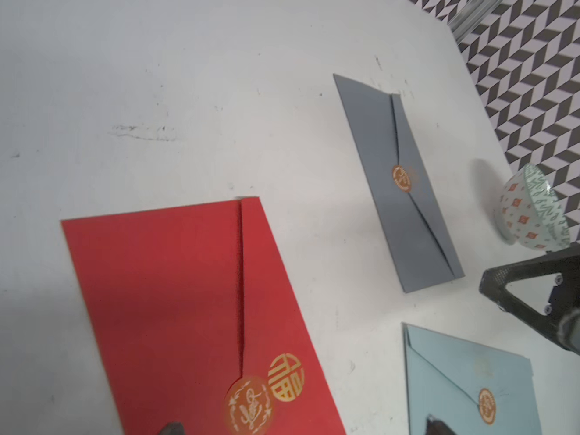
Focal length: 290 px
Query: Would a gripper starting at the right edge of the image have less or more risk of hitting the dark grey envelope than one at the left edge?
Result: More.
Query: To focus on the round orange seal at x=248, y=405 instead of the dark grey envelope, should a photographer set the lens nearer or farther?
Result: Nearer.
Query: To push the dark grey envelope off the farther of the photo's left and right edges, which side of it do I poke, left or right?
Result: Right.
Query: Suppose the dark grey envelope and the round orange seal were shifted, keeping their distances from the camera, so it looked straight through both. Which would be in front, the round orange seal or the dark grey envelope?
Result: The round orange seal.
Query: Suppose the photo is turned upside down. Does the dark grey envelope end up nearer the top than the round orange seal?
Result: No.
